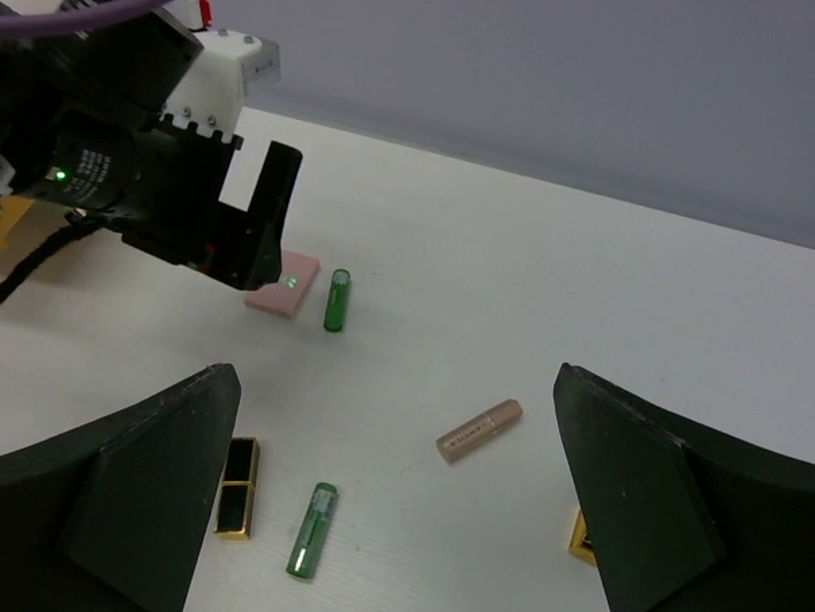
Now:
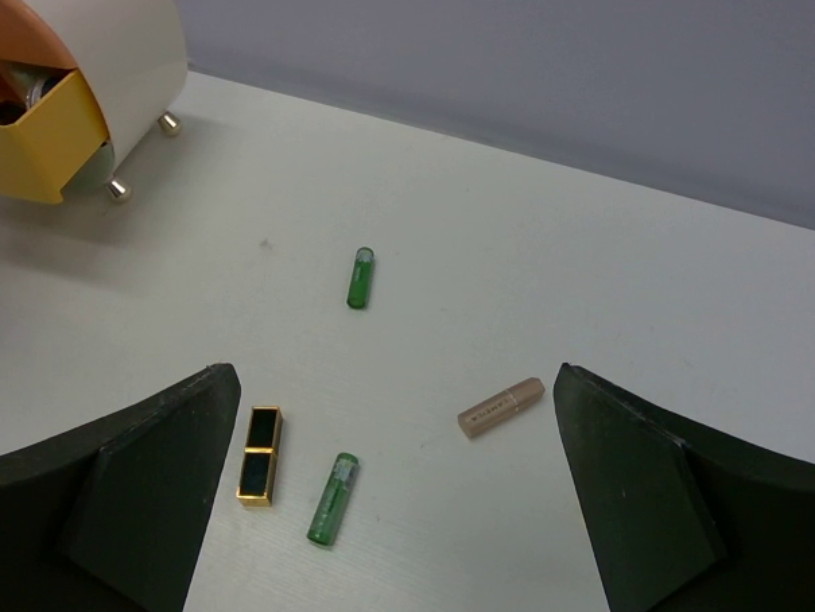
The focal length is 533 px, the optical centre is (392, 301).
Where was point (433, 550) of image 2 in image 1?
[413, 580]
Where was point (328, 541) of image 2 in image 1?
[307, 574]
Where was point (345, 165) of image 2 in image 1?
[321, 184]
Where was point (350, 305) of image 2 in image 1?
[327, 329]
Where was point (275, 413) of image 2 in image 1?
[252, 443]
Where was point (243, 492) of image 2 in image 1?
[220, 528]
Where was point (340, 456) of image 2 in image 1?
[318, 486]
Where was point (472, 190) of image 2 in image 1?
[448, 208]
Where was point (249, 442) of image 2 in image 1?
[226, 475]
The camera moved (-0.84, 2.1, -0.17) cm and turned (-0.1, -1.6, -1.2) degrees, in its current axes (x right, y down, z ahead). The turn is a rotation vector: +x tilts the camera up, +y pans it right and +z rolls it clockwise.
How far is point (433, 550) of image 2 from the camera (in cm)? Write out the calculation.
In image 1: (413, 580)
Lens distortion: small
Corrected for the turn = (413, 580) rotated by (0.1, 1.6, 1.2) degrees = (422, 580)
Disparity in y = 580 - 550 = 30 px
Pixels from centre = 580 - 301 = 279 px
Depth = (focal length * move down - pixels from centre * move ahead) / disparity = (533 * 2.1 - 279 * (-0.17)) / 30 = (1119.3 - (-47.43)) / 30 = 1166.73 / 30 = 38.9 cm
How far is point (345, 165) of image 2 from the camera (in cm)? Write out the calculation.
In image 1: (321, 184)
Lens distortion: small
Corrected for the turn = (321, 184) rotated by (0.1, 1.6, 1.2) degrees = (339, 182)
Disparity in y = 182 - 165 = 17 px
Pixels from centre = 182 - 301 = -119 px
Depth = (focal length * move down - pixels from centre * move ahead) / disparity = (533 * 2.1 - (-119) * (-0.17)) / 17 = (1119.3 - 20.23) / 17 = 1099.07 / 17 = 64.7 cm
